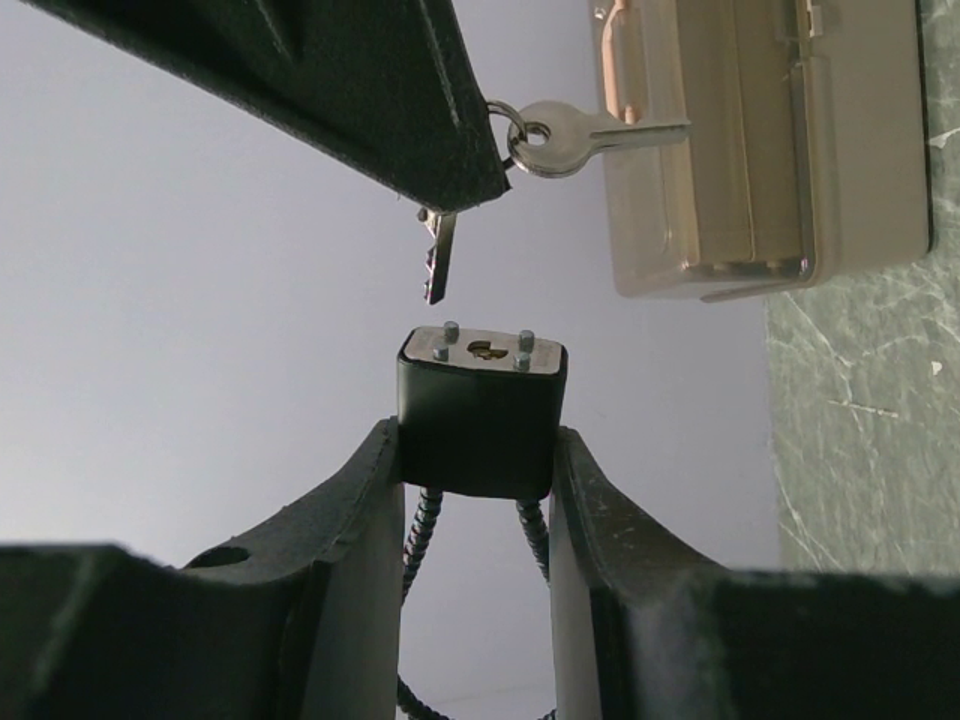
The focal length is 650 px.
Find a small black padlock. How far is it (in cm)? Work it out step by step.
Pixel: (479, 375)
Endpoints: (467, 493), (487, 332)
Size in pixels = √((487 - 467)² + (493 - 332)²) = 162 px
True size ≈ 3.3 cm
Depth = focal length × true size / size in pixels = 650 × 3.3 / 162 = 13.2 cm
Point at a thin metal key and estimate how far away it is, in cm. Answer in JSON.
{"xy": [576, 134], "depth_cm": 11.3}
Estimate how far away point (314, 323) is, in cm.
70.9
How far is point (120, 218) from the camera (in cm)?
67.3
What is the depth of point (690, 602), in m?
0.040
